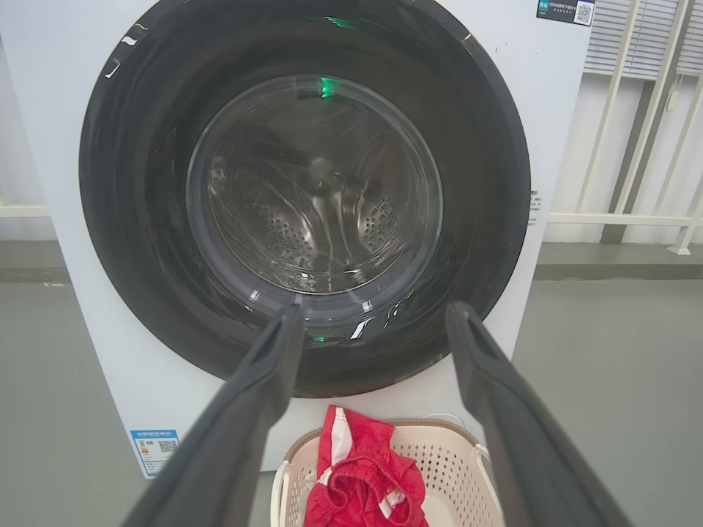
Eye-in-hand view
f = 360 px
The distance from point 307,239 to the red clothes at 360,484 is 365 mm.
Between the cream basket at 448,461 and point 292,148, the more distant from the lens is the cream basket at 448,461.
Looking through the camera, the red clothes at 360,484 is about 490 mm away.
The camera is separated from point 586,103 by 1381 mm.
The 3D distance between the cream basket at 448,461 and point 378,286 comes to 321 mm.
The camera is separated from point 307,239 by 551 mm.
Point 52,247 appears at a camera distance of 1372 mm.
The real-world distance between point 292,148 and point 490,114 is approximately 254 mm.
